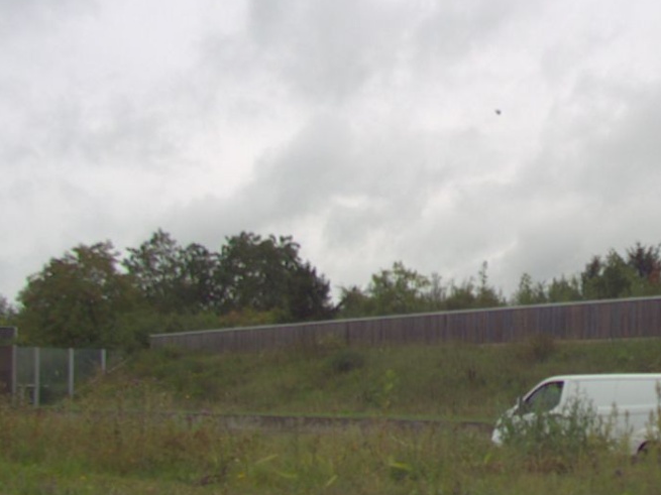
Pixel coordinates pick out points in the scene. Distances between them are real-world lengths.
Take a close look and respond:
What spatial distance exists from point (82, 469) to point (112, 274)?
67.0m

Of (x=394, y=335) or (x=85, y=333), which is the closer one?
(x=394, y=335)

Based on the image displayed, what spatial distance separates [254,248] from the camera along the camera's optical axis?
81.4 m

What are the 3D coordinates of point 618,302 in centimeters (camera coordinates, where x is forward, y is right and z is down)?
(3668, 1073, 195)

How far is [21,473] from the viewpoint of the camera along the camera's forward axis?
7.48 metres

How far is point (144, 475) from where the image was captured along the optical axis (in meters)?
7.46

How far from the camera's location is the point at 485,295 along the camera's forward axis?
44401 millimetres

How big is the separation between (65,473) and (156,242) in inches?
3012

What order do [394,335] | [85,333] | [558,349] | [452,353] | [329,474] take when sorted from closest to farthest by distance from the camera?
[329,474], [558,349], [452,353], [394,335], [85,333]

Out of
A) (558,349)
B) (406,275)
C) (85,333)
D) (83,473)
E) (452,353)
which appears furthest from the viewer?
(85,333)

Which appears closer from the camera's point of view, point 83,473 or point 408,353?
point 83,473

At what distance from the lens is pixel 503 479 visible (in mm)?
6890

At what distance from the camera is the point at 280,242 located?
81346 mm

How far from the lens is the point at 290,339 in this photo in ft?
177

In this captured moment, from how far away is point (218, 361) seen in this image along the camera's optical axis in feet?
188

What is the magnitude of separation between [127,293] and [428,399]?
134 ft

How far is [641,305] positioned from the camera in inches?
1410

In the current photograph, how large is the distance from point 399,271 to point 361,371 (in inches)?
380

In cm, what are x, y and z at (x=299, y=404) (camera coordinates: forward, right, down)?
(4382, -130, 660)

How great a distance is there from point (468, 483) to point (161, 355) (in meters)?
56.9

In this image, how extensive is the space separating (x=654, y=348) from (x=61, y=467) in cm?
2861

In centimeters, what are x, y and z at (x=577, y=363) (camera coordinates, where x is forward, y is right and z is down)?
(3491, 876, 396)

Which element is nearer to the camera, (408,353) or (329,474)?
(329,474)
